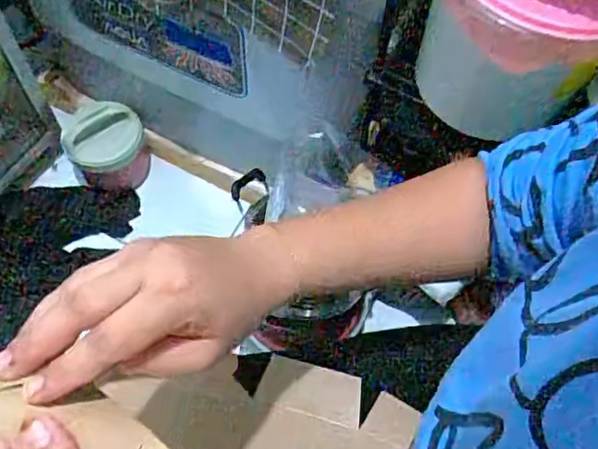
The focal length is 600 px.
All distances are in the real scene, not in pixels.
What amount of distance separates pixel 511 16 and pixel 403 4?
0.514 feet

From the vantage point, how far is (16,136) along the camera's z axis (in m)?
1.04

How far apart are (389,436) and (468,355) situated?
0.12 metres

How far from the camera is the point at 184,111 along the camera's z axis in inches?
41.49

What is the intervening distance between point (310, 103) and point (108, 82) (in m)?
0.49

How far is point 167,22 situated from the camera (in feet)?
2.81

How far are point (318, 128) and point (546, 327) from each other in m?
0.54

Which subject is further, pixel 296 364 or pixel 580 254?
pixel 296 364

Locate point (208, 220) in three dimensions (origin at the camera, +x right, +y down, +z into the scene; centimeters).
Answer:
(-21.5, -1.0, 143.1)

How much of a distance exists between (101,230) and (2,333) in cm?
25.3

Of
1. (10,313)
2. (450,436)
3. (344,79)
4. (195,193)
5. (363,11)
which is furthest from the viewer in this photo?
(195,193)

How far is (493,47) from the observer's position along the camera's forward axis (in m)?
0.58

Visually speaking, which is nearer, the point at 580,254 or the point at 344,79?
the point at 580,254

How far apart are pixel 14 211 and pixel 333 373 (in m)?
0.83

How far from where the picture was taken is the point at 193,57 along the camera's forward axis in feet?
2.98

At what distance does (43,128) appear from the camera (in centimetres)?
105.8

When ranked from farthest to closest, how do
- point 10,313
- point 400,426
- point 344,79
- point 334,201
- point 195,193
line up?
1. point 195,193
2. point 10,313
3. point 334,201
4. point 344,79
5. point 400,426

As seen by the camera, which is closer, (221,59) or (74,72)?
(221,59)

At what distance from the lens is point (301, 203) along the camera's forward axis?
0.89 meters

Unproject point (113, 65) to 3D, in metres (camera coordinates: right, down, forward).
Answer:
(-0.327, -0.281, 1.048)

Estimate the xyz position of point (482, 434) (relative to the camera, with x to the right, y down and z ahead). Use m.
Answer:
(0.100, 0.114, 0.330)

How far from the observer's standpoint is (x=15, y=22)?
3.427 ft

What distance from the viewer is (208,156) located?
114.1 cm
